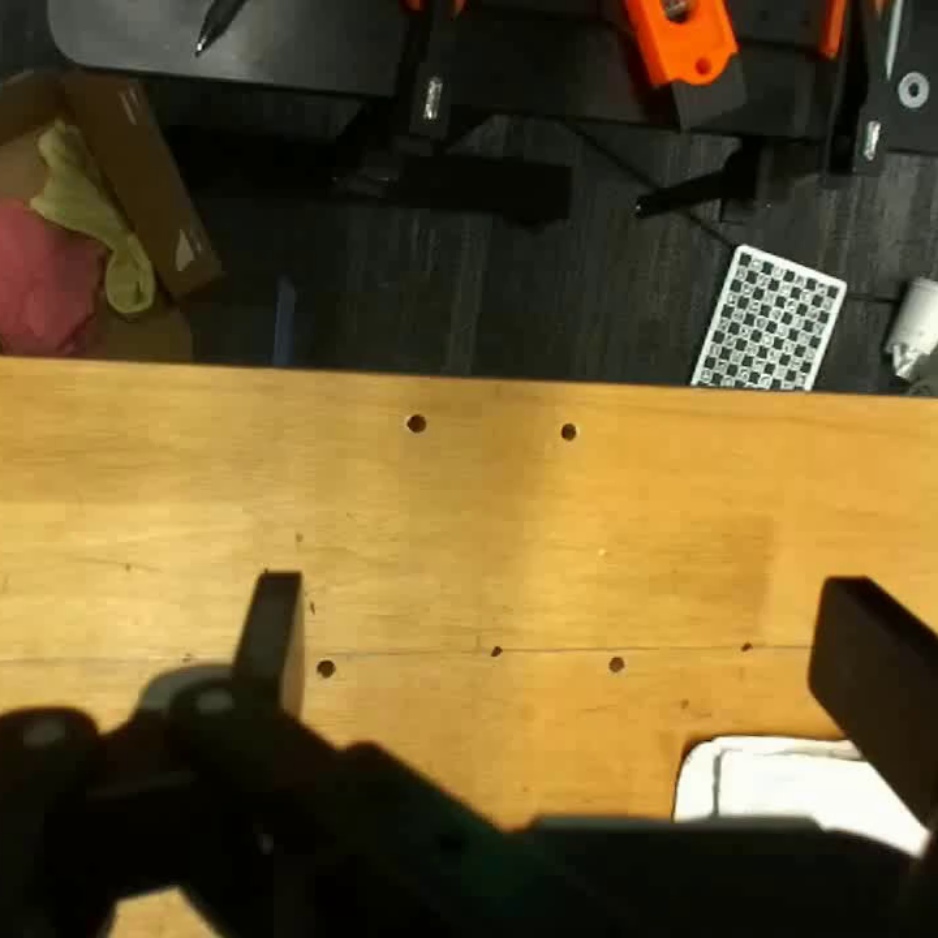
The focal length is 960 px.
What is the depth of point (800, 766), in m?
0.550
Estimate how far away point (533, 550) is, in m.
0.500
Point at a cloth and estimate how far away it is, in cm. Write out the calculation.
Location: (73, 203)
Edges: (39, 138), (136, 315)
Apparent span = sqrt((136 - 39)**2 + (315 - 138)**2) = 202 px
Real span ~ 24.9 cm
Depth = focal length * real span / apparent span = 960 * 24.9 / 202 = 118.3 cm
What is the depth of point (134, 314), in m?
1.254
